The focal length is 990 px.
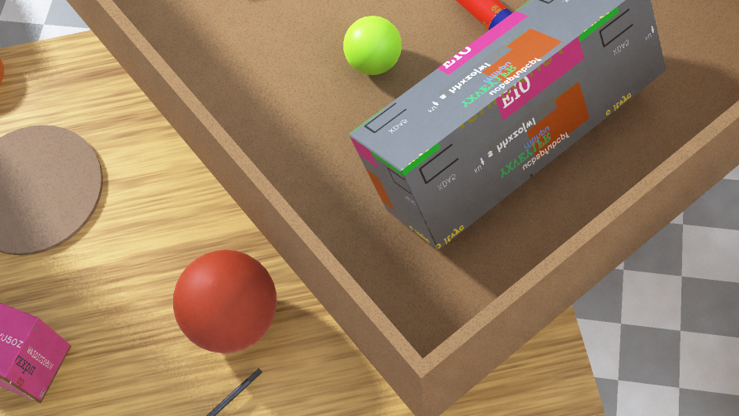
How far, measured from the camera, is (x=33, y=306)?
2.247ft

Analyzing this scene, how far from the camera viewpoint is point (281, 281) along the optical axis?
2.232 feet

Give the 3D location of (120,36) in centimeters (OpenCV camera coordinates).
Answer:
(-16.5, -11.4, 65.7)

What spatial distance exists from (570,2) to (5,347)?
0.426m

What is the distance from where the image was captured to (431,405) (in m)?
0.595

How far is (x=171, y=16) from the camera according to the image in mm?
776

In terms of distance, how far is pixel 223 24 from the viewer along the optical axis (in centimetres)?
77.0

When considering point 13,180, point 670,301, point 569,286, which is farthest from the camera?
point 13,180

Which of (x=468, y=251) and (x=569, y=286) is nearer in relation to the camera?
(x=569, y=286)

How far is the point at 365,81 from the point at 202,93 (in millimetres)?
123

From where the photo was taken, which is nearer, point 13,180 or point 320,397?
point 320,397

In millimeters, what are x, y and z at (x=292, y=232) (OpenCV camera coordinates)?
(-45, 14, 574)

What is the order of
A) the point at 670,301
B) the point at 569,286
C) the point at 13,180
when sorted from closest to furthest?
the point at 569,286 < the point at 670,301 < the point at 13,180

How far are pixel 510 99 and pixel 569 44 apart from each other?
53 mm

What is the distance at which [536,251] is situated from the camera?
67.3 cm

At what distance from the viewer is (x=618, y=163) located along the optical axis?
0.697 m

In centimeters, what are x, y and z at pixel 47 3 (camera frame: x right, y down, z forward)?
(-25.9, -16.4, 79.5)

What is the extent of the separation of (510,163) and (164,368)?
0.875 ft

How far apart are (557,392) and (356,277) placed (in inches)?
6.02

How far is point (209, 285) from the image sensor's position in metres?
0.611

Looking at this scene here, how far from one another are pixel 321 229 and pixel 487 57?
165 mm

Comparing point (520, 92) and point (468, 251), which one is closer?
point (520, 92)

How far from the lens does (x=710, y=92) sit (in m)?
0.716
